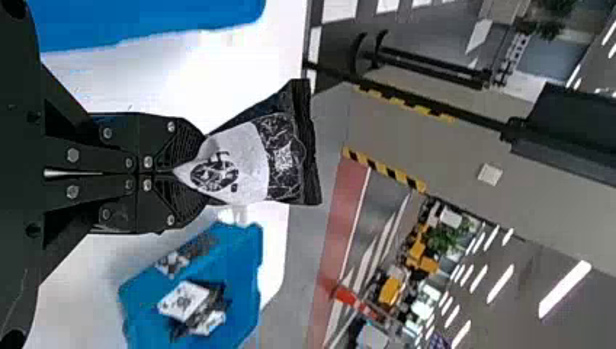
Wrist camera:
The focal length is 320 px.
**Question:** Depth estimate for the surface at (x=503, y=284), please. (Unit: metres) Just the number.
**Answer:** 6.04

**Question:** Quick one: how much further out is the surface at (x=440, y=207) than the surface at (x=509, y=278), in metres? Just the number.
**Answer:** 3.75

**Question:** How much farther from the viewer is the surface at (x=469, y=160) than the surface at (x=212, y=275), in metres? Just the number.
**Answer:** 1.65

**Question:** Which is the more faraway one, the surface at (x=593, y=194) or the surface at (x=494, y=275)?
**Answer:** surface at (x=494, y=275)

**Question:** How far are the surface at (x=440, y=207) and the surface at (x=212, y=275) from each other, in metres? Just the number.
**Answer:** 10.18

